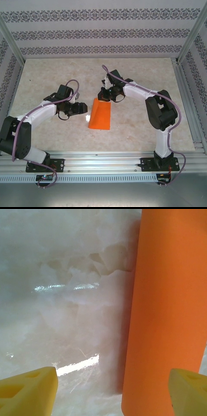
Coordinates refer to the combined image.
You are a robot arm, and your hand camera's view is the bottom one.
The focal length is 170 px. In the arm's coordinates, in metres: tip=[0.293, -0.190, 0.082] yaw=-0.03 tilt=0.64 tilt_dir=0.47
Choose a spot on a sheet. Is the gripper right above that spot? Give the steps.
Sheet: pixel (175, 316)
Going straight down, the gripper lands at: (70, 341)
Offset right in the picture: about 0.063 m
Offset up in the picture: about 0.026 m
Picture right, in the arm's axes = (cos(yaw), sin(yaw)) = (cos(-0.03), sin(-0.03)) = (1.000, -0.030)
Picture up, in the arm's axes = (-sin(yaw), cos(yaw)) = (0.030, 1.000)
Move = offset right * picture right + offset up * picture up = 0.063 * (1.000, -0.030) + 0.026 * (0.030, 1.000) = (0.064, 0.024) m
Target = tip + move = (0.293, -0.190) + (0.064, 0.024) = (0.357, -0.166) m
Length of the move = sqrt(0.064^2 + 0.024^2) = 0.068 m
Lined up (within 0.02 m)? 0.068 >= 0.02, so no
